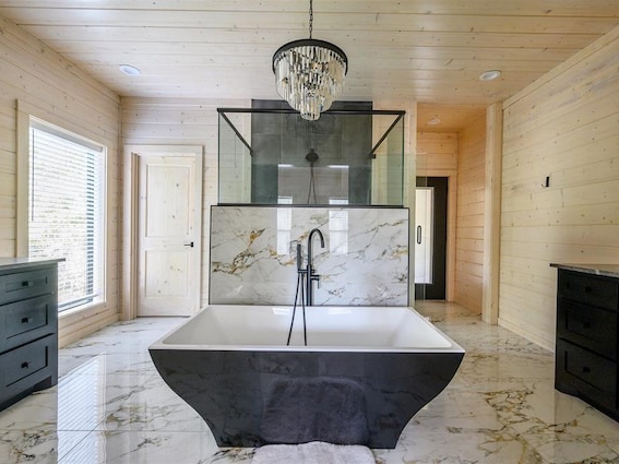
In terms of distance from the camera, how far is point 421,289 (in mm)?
4381

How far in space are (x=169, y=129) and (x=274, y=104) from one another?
52.0 inches

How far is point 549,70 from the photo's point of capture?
3144mm

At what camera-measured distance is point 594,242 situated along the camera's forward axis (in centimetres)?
264

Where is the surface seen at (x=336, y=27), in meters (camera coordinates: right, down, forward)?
(0.21, -1.57, 2.55)

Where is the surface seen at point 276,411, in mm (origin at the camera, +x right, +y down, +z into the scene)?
(-157, 864, 1599)

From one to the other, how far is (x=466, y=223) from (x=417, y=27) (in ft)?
9.79

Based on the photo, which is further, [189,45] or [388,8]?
[189,45]

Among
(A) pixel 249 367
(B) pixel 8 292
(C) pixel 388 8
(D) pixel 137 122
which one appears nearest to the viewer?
(A) pixel 249 367

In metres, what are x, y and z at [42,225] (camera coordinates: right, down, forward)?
(-2.39, -0.06, 2.98)

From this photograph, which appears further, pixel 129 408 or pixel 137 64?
pixel 137 64

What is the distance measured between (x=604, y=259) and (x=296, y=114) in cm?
286

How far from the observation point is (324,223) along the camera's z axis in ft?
8.72

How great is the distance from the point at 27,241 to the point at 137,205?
55.5 inches

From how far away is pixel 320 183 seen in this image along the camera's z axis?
3042 millimetres

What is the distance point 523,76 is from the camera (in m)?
3.29

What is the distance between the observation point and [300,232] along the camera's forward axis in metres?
2.66

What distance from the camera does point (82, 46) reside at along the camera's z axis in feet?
9.48

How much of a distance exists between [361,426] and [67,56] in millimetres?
3862

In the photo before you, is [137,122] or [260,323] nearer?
[260,323]

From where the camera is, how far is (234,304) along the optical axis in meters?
2.60

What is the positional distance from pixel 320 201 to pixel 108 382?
6.96ft

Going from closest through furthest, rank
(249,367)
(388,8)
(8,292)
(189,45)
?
(249,367) → (8,292) → (388,8) → (189,45)
